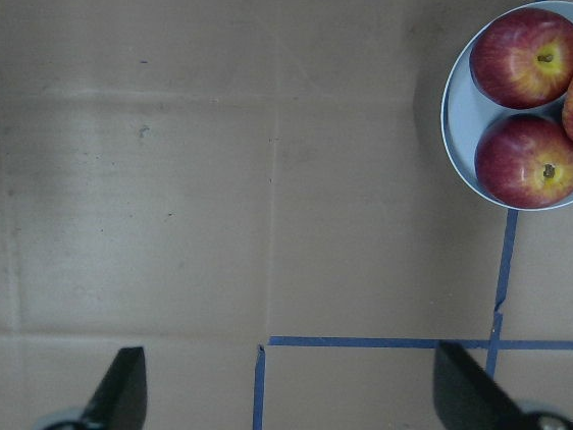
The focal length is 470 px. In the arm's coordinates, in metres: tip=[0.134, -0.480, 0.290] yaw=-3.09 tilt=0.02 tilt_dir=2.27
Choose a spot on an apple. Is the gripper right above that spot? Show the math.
Apple: at (522, 57)
Spot straight below the gripper: (261, 207)
Error right in the image ≈ 0.199 m
Error up in the image ≈ 0.123 m
Image right, in the arm's axes = (cos(yaw), sin(yaw)) = (cos(-3.09), sin(-3.09)) = (-0.999, -0.052)
Image up, in the arm's axes = (-sin(yaw), cos(yaw)) = (0.052, -0.999)
Move = error right × image right + error up × image up = 0.199 × (-0.999, -0.052) + 0.123 × (0.052, -0.999) = (-0.192, -0.133) m
Target = tip + move = (0.134, -0.480) + (-0.192, -0.133) = (-0.058, -0.613) m
Distance to move = √((-0.192)² + (-0.133)²) = 0.234 m
Lined up (within 0.02 m)? 0.234 ≥ 0.02, so no
